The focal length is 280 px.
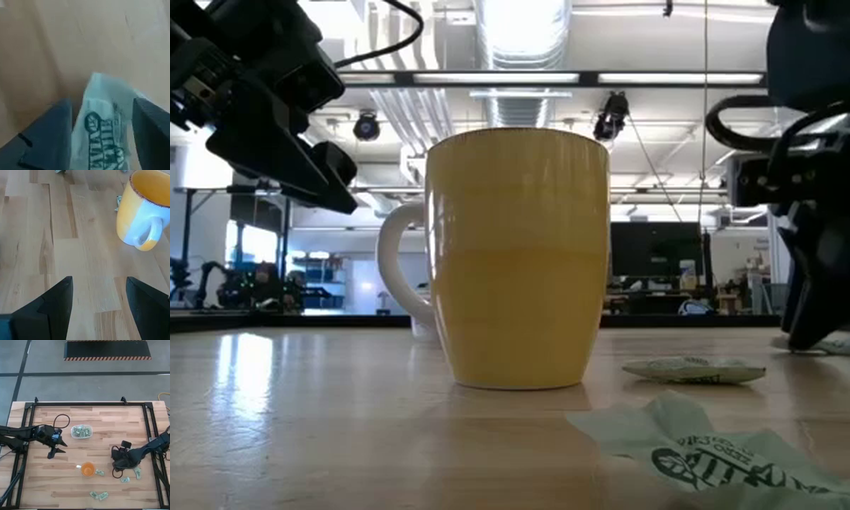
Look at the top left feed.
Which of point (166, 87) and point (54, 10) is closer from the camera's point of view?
point (54, 10)

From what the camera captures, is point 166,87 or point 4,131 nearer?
point 4,131

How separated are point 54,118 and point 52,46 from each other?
35 mm

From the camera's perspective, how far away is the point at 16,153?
0.07 m

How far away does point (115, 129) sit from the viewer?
0.11 meters

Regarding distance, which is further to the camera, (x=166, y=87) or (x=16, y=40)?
(x=166, y=87)

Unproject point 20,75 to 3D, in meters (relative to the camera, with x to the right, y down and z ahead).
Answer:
(-0.024, -0.004, 0.106)

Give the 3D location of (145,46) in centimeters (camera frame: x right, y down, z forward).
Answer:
(2.7, -1.7, 12.6)

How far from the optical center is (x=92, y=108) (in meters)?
0.11

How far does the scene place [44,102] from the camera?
110 millimetres

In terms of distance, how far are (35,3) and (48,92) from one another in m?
0.04

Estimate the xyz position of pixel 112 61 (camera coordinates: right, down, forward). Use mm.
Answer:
(12, -10, 120)

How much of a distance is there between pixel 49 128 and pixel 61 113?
0.040 ft

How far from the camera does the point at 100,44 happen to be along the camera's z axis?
0.386 ft

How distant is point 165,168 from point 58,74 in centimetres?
5.3

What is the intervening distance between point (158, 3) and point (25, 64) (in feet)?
0.22

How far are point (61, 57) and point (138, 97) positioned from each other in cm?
3.6

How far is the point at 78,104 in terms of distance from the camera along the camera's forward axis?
0.378ft

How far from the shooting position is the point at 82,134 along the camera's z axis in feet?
0.35

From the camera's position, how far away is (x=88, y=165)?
10.8cm

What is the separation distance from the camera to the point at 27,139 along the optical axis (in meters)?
0.07
